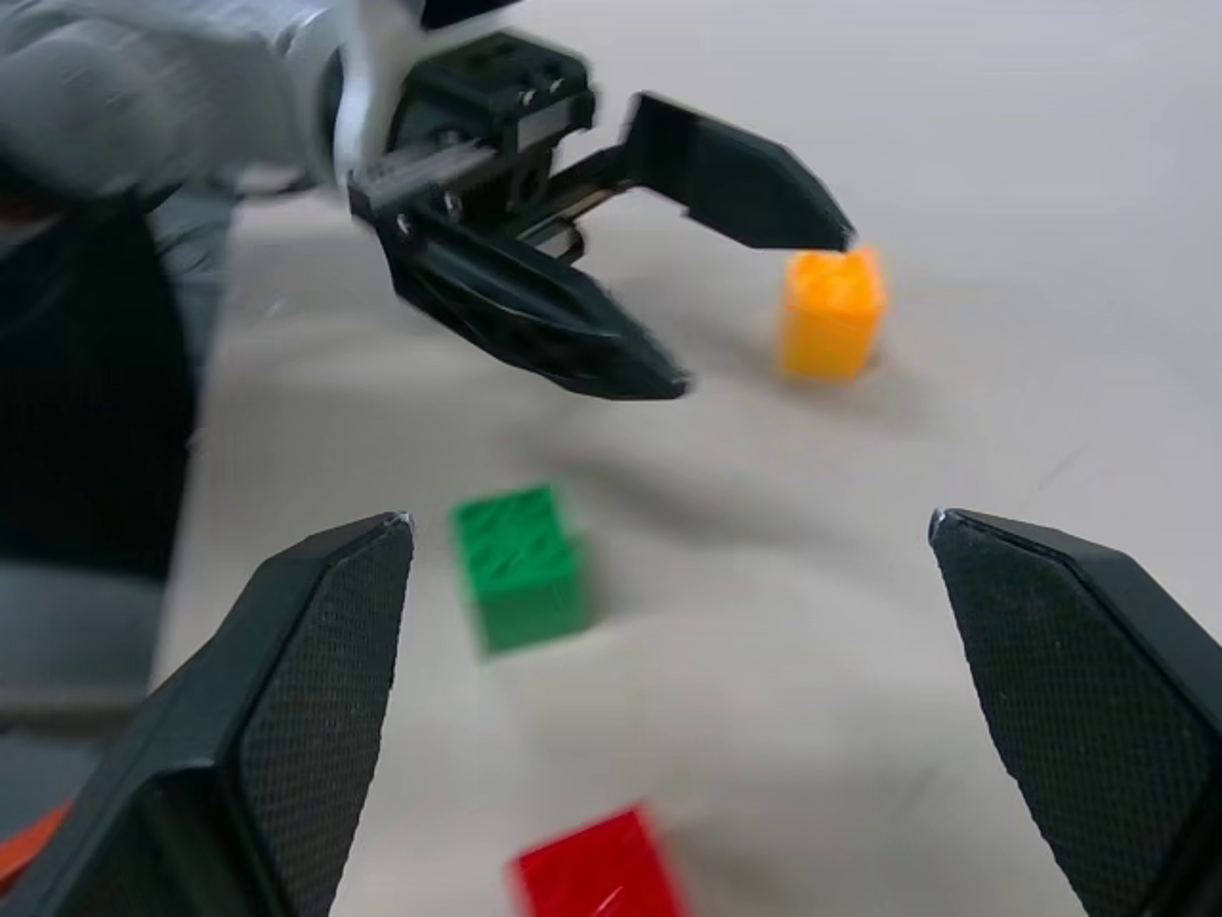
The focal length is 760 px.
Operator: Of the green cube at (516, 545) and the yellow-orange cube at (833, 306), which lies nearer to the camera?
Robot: the green cube
